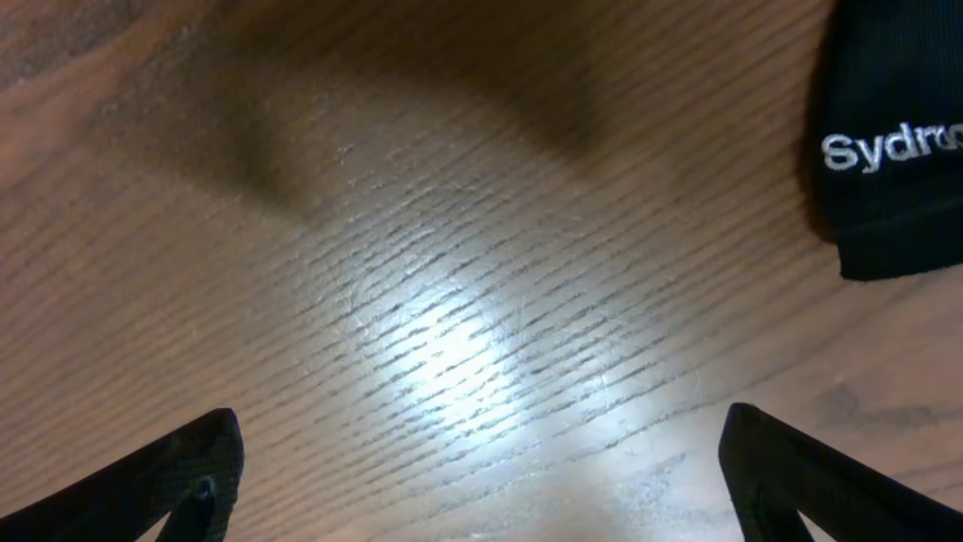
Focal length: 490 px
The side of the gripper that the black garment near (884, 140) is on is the right.
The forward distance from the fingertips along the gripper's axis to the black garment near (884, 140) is 5.1 cm.
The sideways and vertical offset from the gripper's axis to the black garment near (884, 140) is 10.0 cm right and 5.0 cm up.
